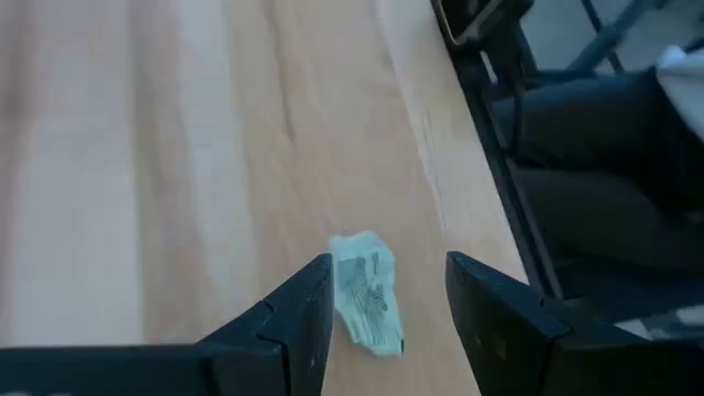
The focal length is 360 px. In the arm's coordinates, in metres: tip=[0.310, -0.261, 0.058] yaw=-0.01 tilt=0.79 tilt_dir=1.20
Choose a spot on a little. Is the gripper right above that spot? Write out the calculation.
Little: at (369, 296)
Where the gripper would land: (331, 290)
Error right in the image ≈ 0.017 m
Error up in the image ≈ -0.002 m
Image right, in the arm's axes = (cos(yaw), sin(yaw)) = (cos(-0.01), sin(-0.01)) = (1.000, -0.010)
Image up, in the arm's axes = (-sin(yaw), cos(yaw)) = (0.010, 1.000)
Move = error right × image right + error up × image up = 0.017 × (1.000, -0.010) + (-0.002) × (0.010, 1.000) = (0.017, -0.002) m
Goal = tip + move = (0.310, -0.261) + (0.017, -0.002) = (0.327, -0.263) m
Length of the move = √(0.017² + (-0.002)²) = 0.017 m
Lined up (within 0.02 m)? 0.017 < 0.02, so yes
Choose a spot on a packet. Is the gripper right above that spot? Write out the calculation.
Packet: at (387, 264)
Where the gripper would land: (331, 290)
Error right in the image ≈ 0.028 m
Error up in the image ≈ 0.013 m
Image right, in the arm's axes = (cos(yaw), sin(yaw)) = (cos(-0.01), sin(-0.01)) = (1.000, -0.010)
Image up, in the arm's axes = (-sin(yaw), cos(yaw)) = (0.010, 1.000)
Move = error right × image right + error up × image up = 0.028 × (1.000, -0.010) + 0.013 × (0.010, 1.000) = (0.028, 0.013) m
Goal = tip + move = (0.310, -0.261) + (0.028, 0.013) = (0.338, -0.248) m
Length of the move = √(0.028² + 0.013²) = 0.031 m
Lined up (within 0.02 m)? 0.031 ≥ 0.02, so no
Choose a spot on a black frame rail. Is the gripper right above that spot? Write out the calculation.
Black frame rail: at (484, 122)
Where the gripper would land: (331, 290)
Error right in the image ≈ 0.099 m
Error up in the image ≈ 0.110 m
Image right, in the arm's axes = (cos(yaw), sin(yaw)) = (cos(-0.01), sin(-0.01)) = (1.000, -0.010)
Image up, in the arm's axes = (-sin(yaw), cos(yaw)) = (0.010, 1.000)
Move = error right × image right + error up × image up = 0.099 × (1.000, -0.010) + 0.110 × (0.010, 1.000) = (0.100, 0.109) m
Goal = tip + move = (0.310, -0.261) + (0.100, 0.109) = (0.410, -0.152) m
Length of the move = √(0.100² + 0.109²) = 0.148 m
Lined up (within 0.02 m)? 0.148 ≥ 0.02, so no
